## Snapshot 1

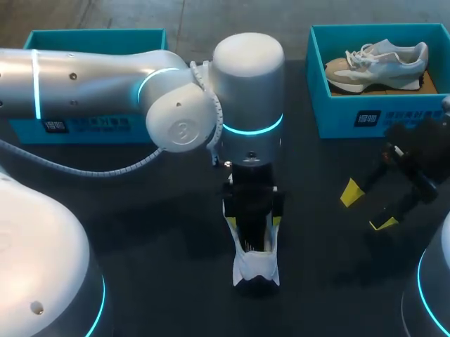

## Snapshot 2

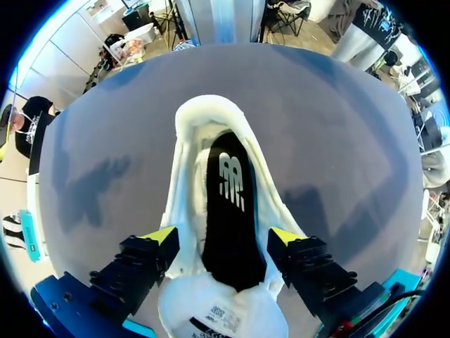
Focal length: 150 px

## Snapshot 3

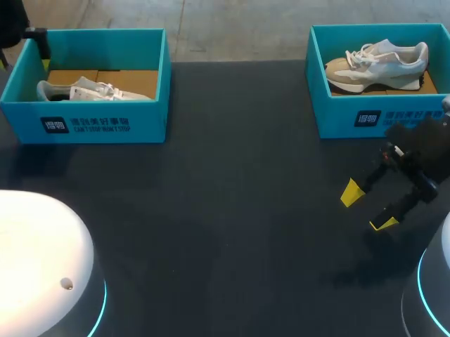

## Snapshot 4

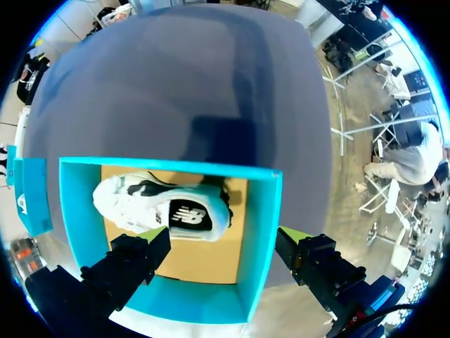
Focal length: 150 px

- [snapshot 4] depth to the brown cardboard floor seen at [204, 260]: 30.0 cm
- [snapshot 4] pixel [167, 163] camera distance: 15.8 cm
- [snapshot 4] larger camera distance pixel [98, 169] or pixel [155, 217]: pixel [98, 169]
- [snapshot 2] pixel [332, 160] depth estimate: 18.9 cm
